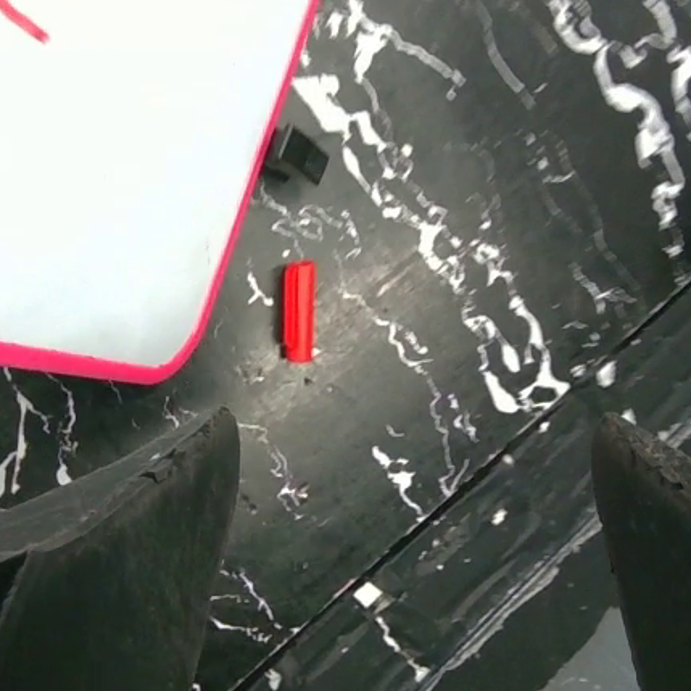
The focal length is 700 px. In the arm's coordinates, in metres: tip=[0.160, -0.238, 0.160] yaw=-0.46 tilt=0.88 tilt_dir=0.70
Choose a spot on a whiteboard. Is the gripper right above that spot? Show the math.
Whiteboard: at (16, 100)
Spot straight below the gripper: (255, 357)
Error right in the picture ≈ -0.075 m
Error up in the picture ≈ 0.070 m
Picture right, in the arm's axes = (cos(yaw), sin(yaw)) = (cos(-0.46), sin(-0.46)) = (0.896, -0.444)
Picture up, in the arm's axes = (-sin(yaw), cos(yaw)) = (0.444, 0.896)
Move = error right × picture right + error up × picture up = -0.075 × (0.896, -0.444) + 0.070 × (0.444, 0.896) = (-0.036, 0.096) m
Target = tip + move = (0.160, -0.238) + (-0.036, 0.096) = (0.124, -0.142) m
Length of the move = √((-0.036)² + 0.096²) = 0.103 m
Lined up (within 0.02 m)? 0.103 ≥ 0.02, so no
